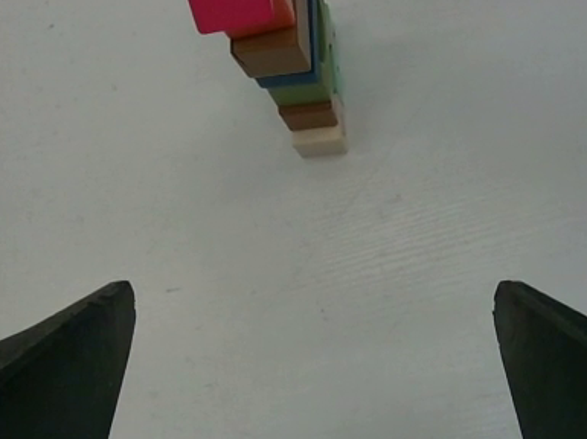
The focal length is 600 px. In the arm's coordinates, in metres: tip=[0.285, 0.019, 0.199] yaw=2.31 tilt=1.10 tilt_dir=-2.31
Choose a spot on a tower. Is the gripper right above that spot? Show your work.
Tower: pixel (281, 34)
Spot straight below the gripper: (384, 318)
Gap right in the image: about -0.030 m
Gap up in the image: about 0.111 m
Image right, in the arm's axes = (cos(yaw), sin(yaw)) = (cos(2.31), sin(2.31)) = (-0.674, 0.739)
Image up, in the arm's axes = (-sin(yaw), cos(yaw)) = (-0.739, -0.674)
Move = gap right * image right + gap up * image up = -0.030 * (-0.674, 0.739) + 0.111 * (-0.739, -0.674) = (-0.062, -0.097) m
Goal = tip + move = (0.285, 0.019) + (-0.062, -0.097) = (0.223, -0.078) m
Length of the move = sqrt((-0.062)^2 + (-0.097)^2) = 0.115 m
Lined up (within 0.02 m)? 0.115 >= 0.02, so no
